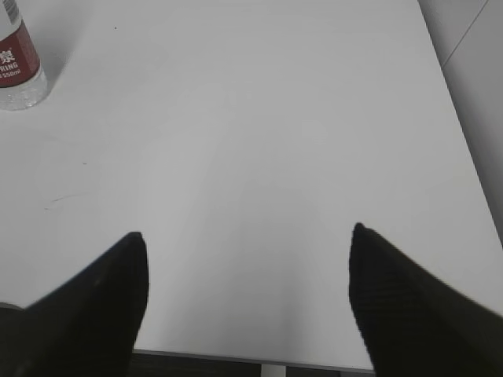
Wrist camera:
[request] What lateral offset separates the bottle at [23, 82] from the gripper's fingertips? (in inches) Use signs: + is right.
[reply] -8.8
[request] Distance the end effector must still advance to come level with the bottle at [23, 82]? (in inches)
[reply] 12.1
